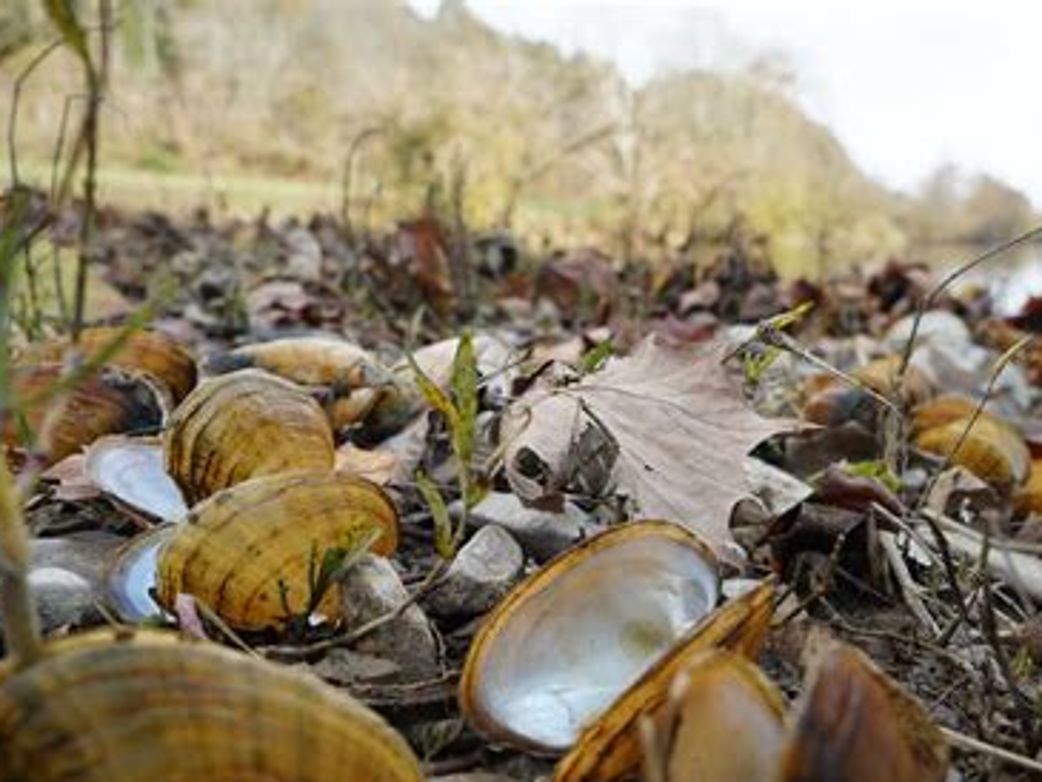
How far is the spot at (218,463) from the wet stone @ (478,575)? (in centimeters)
Roughly 5.8cm
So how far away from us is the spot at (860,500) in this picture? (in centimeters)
Roughly 32.6cm
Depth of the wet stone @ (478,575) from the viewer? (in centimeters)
Roughly 31.6cm
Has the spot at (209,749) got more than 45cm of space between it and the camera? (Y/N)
N
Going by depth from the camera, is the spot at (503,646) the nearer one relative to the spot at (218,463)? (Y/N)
Y
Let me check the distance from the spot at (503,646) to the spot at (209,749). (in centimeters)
Roughly 7.0cm
